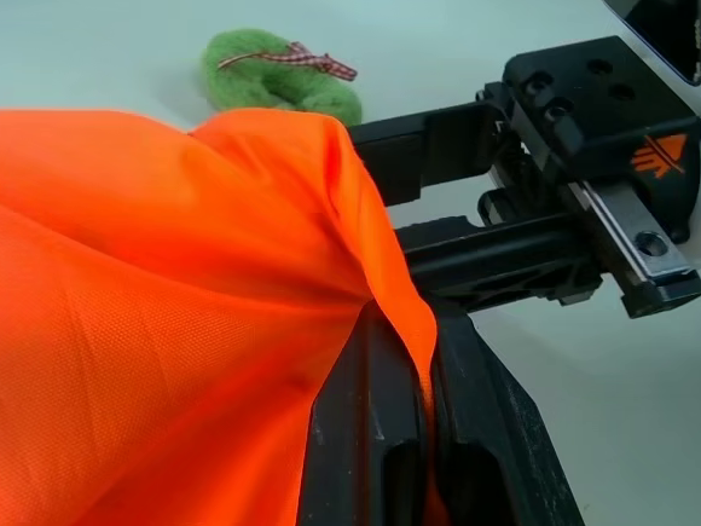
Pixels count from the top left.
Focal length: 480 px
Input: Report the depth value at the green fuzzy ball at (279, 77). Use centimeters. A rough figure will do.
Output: 23 centimeters.
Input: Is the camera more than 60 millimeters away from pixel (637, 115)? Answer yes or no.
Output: Yes.
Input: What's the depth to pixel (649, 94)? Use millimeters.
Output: 102 millimeters.
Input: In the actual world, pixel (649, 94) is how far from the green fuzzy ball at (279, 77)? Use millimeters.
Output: 174 millimeters.
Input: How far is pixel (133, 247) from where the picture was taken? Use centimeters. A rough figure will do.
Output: 10 centimeters.
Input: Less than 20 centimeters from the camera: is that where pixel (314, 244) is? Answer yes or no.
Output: Yes.
